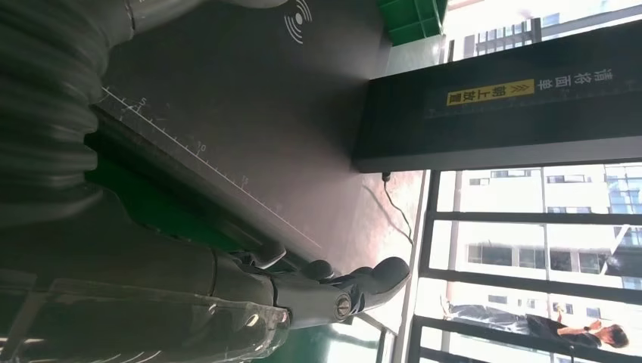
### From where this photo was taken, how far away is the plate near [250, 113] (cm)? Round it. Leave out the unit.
29

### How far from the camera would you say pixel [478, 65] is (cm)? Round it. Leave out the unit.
42

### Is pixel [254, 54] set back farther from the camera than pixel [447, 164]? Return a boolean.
false

